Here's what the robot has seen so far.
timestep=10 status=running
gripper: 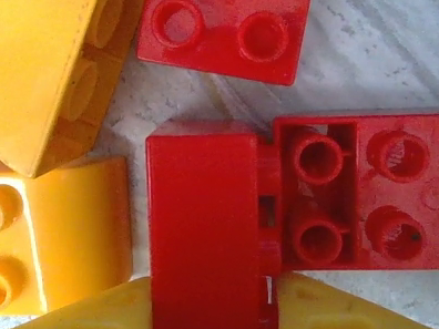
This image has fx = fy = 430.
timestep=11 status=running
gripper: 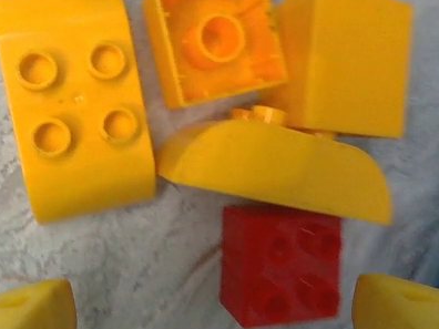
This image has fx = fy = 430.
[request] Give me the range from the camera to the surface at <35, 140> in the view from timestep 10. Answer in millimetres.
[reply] 75 millimeters
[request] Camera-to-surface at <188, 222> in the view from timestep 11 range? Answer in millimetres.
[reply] 136 millimeters
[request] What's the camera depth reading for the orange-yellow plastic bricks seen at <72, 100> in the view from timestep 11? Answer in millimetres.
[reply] 103 millimeters
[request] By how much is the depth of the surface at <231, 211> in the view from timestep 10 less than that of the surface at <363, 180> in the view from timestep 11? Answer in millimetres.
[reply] 43 millimeters
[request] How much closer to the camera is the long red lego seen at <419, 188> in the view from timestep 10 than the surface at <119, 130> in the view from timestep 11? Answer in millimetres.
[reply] 21 millimeters
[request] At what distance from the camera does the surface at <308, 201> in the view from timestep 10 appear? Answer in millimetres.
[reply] 95 millimeters
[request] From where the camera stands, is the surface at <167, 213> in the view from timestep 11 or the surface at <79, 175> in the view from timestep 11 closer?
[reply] The surface at <79, 175> in the view from timestep 11
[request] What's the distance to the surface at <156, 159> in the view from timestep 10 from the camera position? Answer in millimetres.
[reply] 74 millimeters
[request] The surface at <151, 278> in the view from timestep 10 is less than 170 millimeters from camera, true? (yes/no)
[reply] Yes
